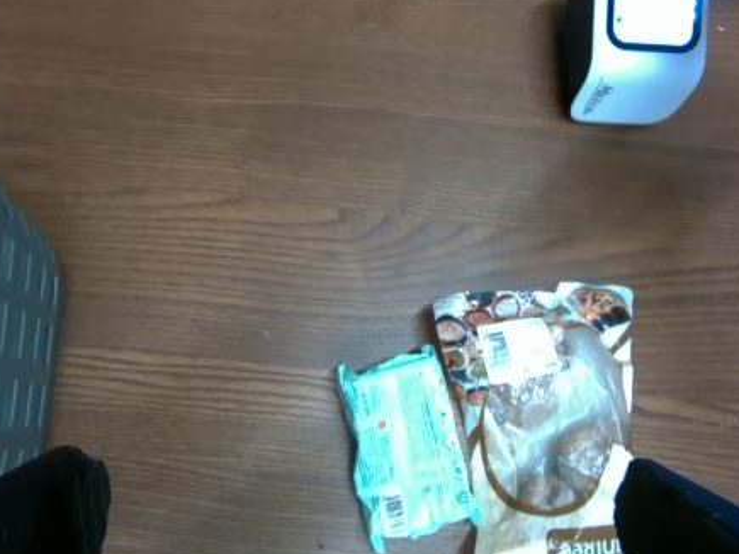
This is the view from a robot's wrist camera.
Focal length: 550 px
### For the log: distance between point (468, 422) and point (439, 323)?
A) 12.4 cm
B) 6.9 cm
B

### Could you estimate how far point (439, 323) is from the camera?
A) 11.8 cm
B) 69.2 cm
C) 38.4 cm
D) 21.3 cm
C

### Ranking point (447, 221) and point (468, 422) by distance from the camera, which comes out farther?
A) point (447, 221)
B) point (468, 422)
A

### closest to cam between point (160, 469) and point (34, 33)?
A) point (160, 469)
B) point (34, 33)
A

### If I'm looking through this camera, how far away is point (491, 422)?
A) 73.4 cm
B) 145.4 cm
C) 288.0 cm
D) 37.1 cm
D

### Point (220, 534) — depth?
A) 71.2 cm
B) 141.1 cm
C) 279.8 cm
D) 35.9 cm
D

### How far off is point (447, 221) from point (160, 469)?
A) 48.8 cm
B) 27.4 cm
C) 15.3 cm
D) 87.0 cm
B

